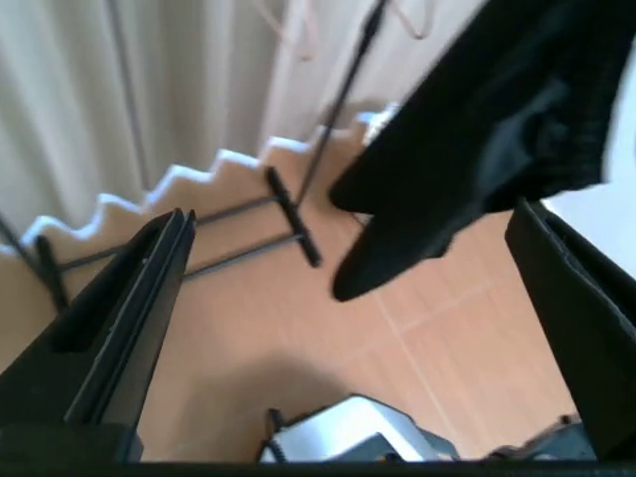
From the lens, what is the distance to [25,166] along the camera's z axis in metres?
1.11

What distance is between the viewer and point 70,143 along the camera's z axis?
1129 millimetres

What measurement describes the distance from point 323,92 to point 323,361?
2.894 feet

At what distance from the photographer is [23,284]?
1257 millimetres

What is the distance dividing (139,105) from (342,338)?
904 mm

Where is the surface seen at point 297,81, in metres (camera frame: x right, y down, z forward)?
(-0.065, -0.511, 1.413)

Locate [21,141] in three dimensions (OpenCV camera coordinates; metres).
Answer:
(-0.699, -0.231, 1.022)

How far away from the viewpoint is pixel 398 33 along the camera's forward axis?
1.38 metres

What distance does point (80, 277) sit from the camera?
4.259 ft

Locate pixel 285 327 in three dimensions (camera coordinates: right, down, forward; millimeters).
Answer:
(-101, 283, 1381)

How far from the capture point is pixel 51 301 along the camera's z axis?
4.116 feet

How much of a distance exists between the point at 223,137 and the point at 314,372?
0.84m

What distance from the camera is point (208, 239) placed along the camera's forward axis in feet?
4.75

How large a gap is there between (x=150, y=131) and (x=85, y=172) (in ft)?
0.79

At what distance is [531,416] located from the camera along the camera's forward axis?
144.3 centimetres

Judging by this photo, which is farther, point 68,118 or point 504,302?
point 504,302

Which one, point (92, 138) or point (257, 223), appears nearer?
point (92, 138)

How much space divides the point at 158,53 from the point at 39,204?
614 mm

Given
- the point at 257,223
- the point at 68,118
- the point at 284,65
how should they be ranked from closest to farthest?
the point at 68,118, the point at 284,65, the point at 257,223

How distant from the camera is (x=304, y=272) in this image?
1.48m

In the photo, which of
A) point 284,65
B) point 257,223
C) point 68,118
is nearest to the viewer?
point 68,118

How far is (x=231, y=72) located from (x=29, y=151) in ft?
1.83
